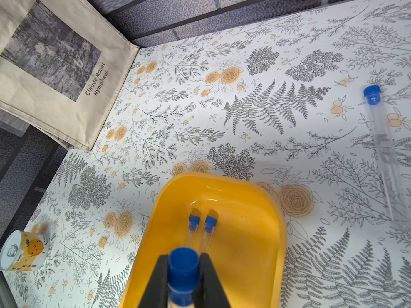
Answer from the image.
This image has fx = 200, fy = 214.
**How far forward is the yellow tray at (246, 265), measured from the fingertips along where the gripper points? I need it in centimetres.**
9.8 centimetres ahead.

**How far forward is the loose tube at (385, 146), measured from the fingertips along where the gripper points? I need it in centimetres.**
14.5 centimetres ahead.

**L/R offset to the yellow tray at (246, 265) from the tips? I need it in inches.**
3.1 inches to the right to line up with the yellow tray at (246, 265).

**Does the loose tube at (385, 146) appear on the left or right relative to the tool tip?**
Right.

